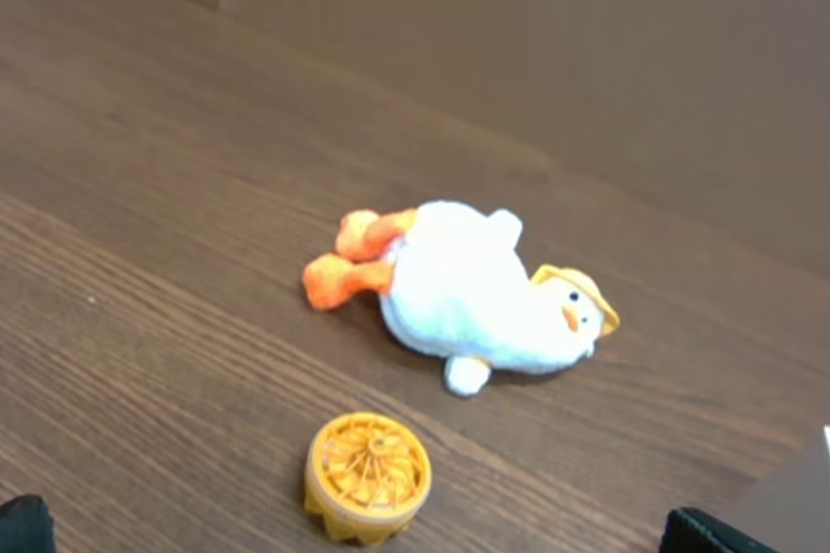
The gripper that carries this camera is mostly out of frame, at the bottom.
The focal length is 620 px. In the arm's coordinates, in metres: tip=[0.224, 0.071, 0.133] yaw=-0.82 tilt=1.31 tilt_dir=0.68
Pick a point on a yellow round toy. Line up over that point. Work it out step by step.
Yellow round toy: at (368, 462)
Spot straight below the gripper: below the image
Gap right in the image ≈ 0.036 m
Gap up in the image ≈ 0.097 m
Image right, in the arm's axes = (cos(yaw), sin(yaw)) = (cos(-0.82), sin(-0.82)) = (0.682, -0.731)
Image up, in the arm's axes = (-sin(yaw), cos(yaw)) = (0.731, 0.682)
Move = gap right × image right + gap up × image up = 0.036 × (0.682, -0.731) + 0.097 × (0.731, 0.682) = (0.095, 0.040) m
Goal = tip + move = (0.224, 0.071) + (0.095, 0.040) = (0.319, 0.111) m
Length of the move = √(0.095² + 0.040²) = 0.103 m
Lined up before the move (within 0.02 m)? 0.103 ≥ 0.02, so no
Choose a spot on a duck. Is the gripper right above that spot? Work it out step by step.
Duck: at (482, 316)
Spot straight below the gripper: below the image
Gap right in the image ≈ 0.091 m
Gap up in the image ≈ 0.181 m
Image right, in the arm's axes = (cos(yaw), sin(yaw)) = (cos(-0.82), sin(-0.82)) = (0.682, -0.731)
Image up, in the arm's axes = (-sin(yaw), cos(yaw)) = (0.731, 0.682)
Move = gap right × image right + gap up × image up = 0.091 × (0.682, -0.731) + 0.181 × (0.731, 0.682) = (0.194, 0.057) m
Goal = tip + move = (0.224, 0.071) + (0.194, 0.057) = (0.418, 0.128) m
Length of the move = √(0.194² + 0.057²) = 0.202 m
Lined up (within 0.02 m)? 0.202 ≥ 0.02, so no
